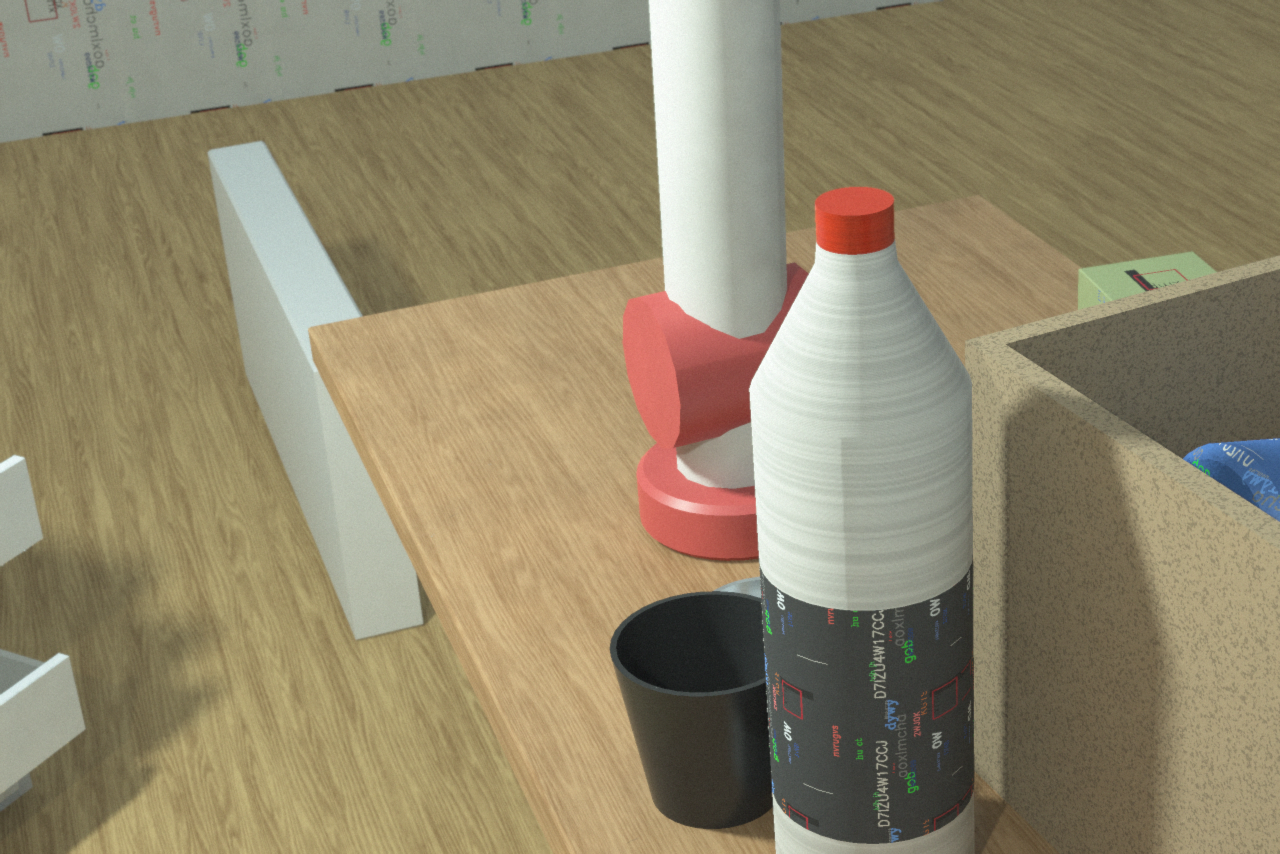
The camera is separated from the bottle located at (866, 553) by 85.0 cm.
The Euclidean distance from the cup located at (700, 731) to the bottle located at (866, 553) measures 15.2 cm.
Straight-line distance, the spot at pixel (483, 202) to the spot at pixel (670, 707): 252.9 cm.
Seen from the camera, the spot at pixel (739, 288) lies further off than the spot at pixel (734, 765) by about 17.9 cm.
